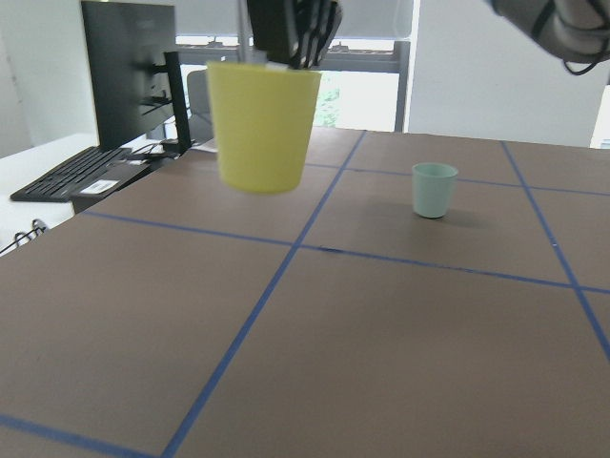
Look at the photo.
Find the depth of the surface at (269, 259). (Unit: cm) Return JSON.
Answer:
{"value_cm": 69.3}
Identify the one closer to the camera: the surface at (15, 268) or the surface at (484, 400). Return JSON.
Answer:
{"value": "surface at (484, 400)"}
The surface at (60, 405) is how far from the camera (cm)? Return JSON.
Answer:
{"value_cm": 42.8}
